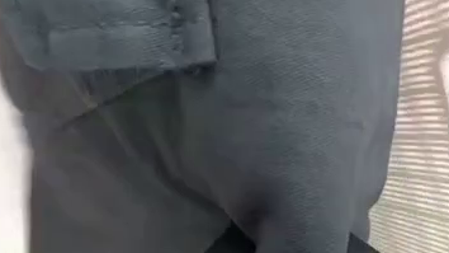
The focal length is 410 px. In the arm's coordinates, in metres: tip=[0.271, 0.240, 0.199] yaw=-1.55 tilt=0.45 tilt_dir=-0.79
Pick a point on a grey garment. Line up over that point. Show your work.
Grey garment: at (302, 238)
Where the gripper would land: (173, 180)
Gap right in the image ≈ -0.011 m, after correcting for the viewing angle (in raw pixels, the point is right of the landing spot)
Gap up in the image ≈ 0.007 m, after correcting for the viewing angle (in raw pixels, the point is below the landing spot)
Image right, in the arm's axes = (cos(yaw), sin(yaw)) = (cos(-1.55), sin(-1.55)) = (0.021, -1.000)
Image up, in the arm's axes = (-sin(yaw), cos(yaw)) = (1.000, 0.021)
Move = gap right × image right + gap up × image up = -0.011 × (0.021, -1.000) + 0.007 × (1.000, 0.021) = (0.007, 0.011) m
Goal = tip + move = (0.271, 0.240) + (0.007, 0.011) = (0.278, 0.251) m
Distance to move = √(0.007² + 0.011²) = 0.013 m
Lined up to begin with (within 0.02 m)? 0.013 < 0.02, so yes
